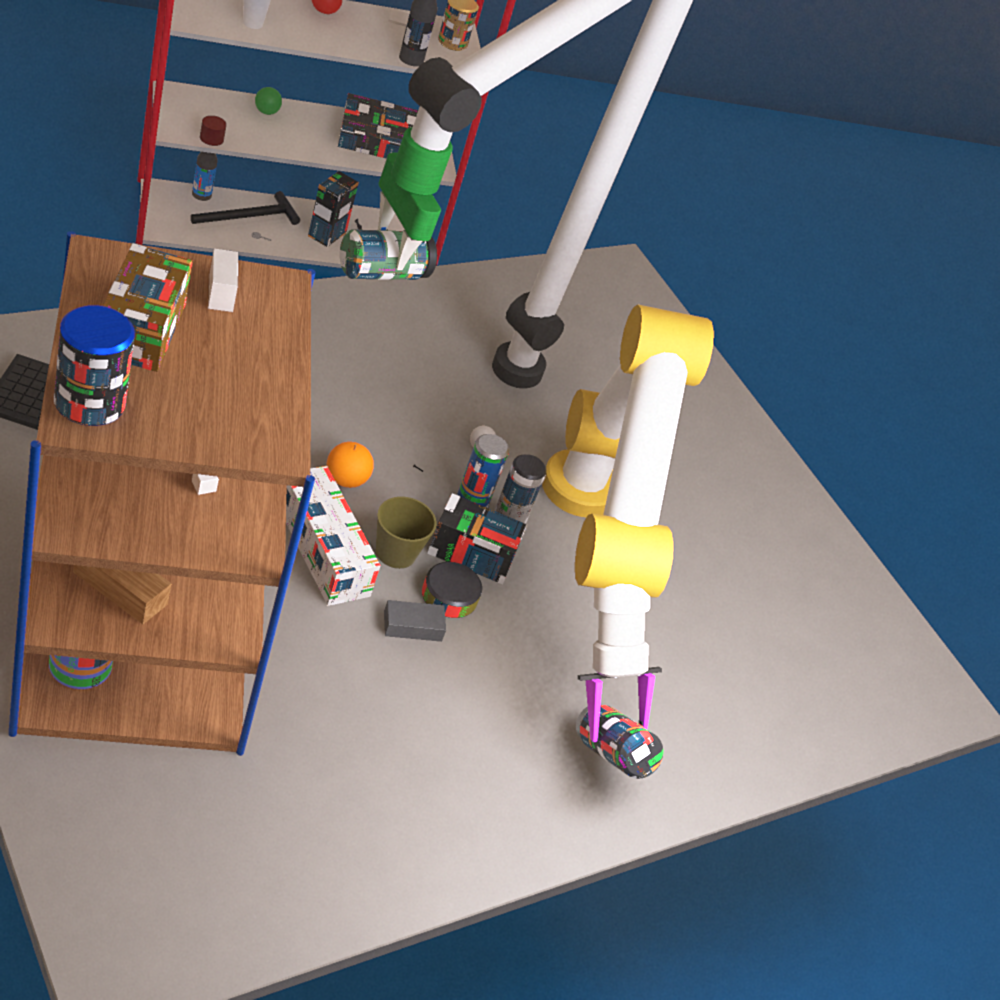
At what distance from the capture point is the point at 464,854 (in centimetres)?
205.2

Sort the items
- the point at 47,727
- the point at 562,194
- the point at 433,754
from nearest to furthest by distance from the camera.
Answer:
the point at 47,727
the point at 433,754
the point at 562,194

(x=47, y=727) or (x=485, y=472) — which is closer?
(x=47, y=727)

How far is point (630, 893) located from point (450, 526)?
103.8cm

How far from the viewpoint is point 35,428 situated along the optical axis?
235.5 centimetres

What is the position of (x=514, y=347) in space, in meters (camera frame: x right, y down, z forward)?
(0.024, -0.257, 2.680)

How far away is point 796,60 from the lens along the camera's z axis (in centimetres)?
512.5

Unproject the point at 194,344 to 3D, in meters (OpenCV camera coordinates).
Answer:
(-0.346, -0.176, 1.802)

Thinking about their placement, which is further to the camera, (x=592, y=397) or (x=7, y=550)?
(x=592, y=397)

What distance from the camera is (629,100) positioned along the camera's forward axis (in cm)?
235.1

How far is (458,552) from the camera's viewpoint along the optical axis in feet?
7.787

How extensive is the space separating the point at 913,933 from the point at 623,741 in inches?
53.83

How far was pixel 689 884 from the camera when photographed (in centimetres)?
307.8

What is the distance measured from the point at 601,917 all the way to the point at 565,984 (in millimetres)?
163

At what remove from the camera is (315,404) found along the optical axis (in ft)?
8.376

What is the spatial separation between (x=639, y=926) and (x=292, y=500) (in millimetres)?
1181

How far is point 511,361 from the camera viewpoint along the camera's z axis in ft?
8.854
